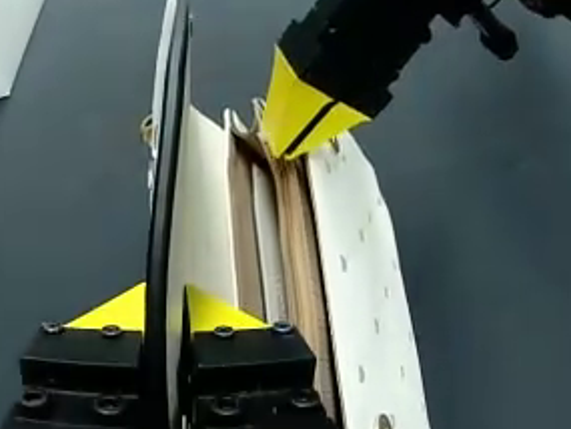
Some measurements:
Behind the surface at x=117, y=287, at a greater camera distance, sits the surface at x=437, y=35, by 12.3 cm.
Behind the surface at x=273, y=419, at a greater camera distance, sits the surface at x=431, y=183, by 28.5 cm.
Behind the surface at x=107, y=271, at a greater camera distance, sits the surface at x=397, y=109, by 6.8 cm.
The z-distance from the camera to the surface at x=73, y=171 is 38.0 cm.
